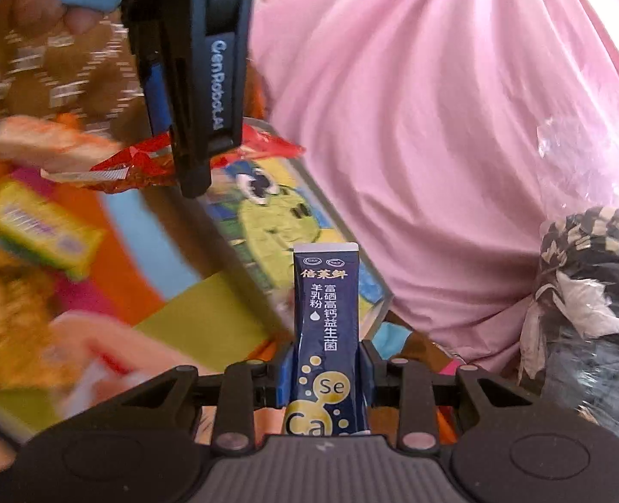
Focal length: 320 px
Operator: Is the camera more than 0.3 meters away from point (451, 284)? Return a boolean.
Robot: true
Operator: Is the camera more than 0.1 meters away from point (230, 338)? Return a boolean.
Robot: true
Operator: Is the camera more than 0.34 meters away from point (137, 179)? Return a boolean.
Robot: false
